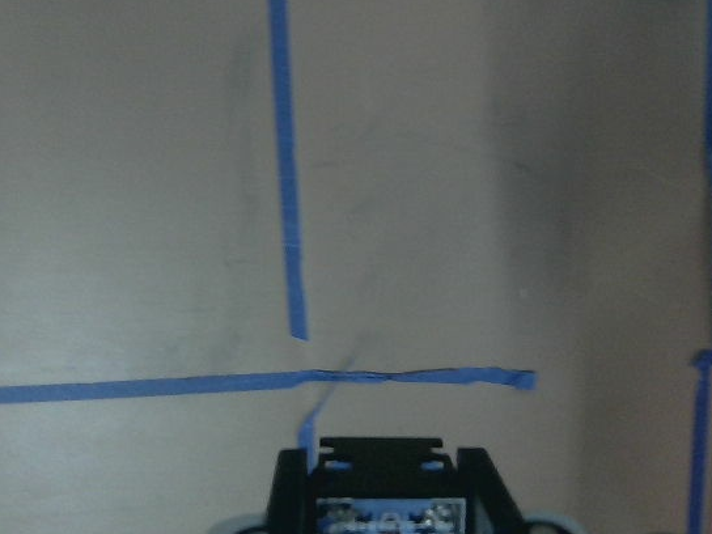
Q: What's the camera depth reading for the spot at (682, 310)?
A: roughly 36cm
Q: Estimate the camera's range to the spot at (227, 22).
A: roughly 31cm
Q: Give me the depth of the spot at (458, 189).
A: roughly 34cm
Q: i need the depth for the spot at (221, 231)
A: roughly 33cm
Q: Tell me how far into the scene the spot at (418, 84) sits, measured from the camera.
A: roughly 33cm
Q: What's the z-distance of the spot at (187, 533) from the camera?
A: roughly 35cm
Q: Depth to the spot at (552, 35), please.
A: roughly 33cm
